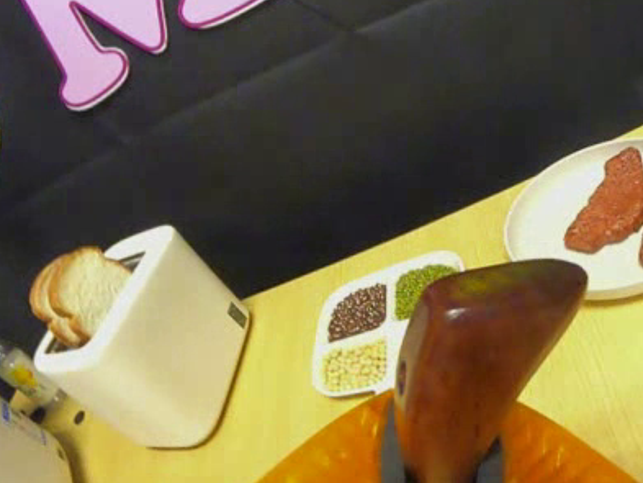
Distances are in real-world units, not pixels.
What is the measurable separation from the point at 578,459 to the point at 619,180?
400 mm

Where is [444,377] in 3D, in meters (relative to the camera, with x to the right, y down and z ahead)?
(0.021, 0.029, 0.093)

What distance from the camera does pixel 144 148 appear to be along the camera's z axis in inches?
26.13

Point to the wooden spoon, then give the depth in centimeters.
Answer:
(475,362), 9.0 centimeters

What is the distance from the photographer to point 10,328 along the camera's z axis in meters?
0.835

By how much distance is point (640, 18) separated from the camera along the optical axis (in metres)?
0.537

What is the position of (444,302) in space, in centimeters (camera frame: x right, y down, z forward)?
(2.1, 1.2, 9.0)

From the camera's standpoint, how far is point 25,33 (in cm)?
57.8

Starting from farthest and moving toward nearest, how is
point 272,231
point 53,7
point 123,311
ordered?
point 272,231, point 53,7, point 123,311

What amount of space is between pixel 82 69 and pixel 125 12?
0.341 feet

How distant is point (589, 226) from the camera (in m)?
0.407

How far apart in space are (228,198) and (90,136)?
0.215 meters

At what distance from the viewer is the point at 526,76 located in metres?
0.591

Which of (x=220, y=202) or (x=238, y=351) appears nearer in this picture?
(x=238, y=351)

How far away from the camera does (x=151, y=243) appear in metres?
0.528

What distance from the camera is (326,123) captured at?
63.4cm

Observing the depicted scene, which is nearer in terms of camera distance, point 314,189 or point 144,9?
point 144,9

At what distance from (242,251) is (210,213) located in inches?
3.07
